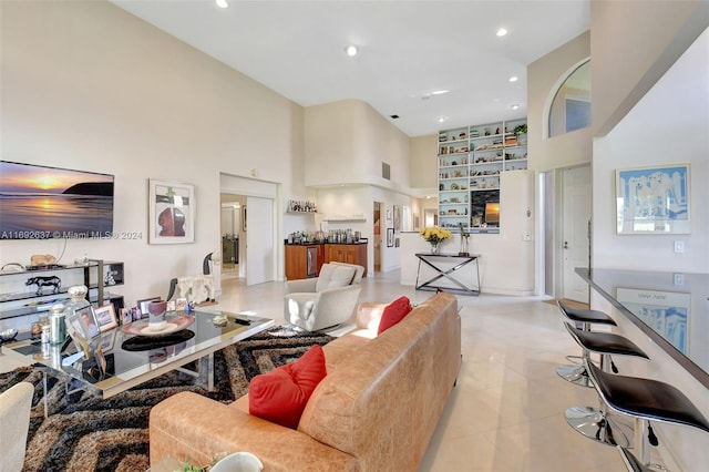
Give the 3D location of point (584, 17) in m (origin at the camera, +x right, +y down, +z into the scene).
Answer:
(3.36, -3.20, 4.65)

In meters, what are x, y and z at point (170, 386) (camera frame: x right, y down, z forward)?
(-1.44, 1.17, 2.48)

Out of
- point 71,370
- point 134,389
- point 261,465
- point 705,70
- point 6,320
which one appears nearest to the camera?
point 261,465

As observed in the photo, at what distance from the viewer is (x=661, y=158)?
3.19m

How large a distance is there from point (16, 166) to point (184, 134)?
2.31 meters

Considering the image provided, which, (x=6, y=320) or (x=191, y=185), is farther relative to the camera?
(x=191, y=185)

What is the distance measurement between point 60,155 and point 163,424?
447cm

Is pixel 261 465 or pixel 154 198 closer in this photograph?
pixel 261 465

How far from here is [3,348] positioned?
2.21 metres

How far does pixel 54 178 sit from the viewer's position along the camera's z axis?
3.87m

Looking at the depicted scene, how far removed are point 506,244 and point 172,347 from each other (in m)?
5.62

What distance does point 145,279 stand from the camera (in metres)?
4.96

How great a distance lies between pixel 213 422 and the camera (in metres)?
1.12

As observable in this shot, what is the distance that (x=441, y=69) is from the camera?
6344 millimetres

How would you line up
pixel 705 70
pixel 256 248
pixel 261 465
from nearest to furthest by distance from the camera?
pixel 261 465
pixel 705 70
pixel 256 248

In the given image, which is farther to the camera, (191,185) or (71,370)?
(191,185)

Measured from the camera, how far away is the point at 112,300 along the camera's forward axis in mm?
4215

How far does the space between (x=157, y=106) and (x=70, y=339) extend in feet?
13.1

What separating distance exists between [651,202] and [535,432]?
278 cm

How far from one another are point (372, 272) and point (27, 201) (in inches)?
267

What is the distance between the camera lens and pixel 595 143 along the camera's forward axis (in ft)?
11.6

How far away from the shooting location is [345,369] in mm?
1126

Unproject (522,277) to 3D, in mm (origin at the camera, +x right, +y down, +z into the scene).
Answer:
(3094, 766, 5867)
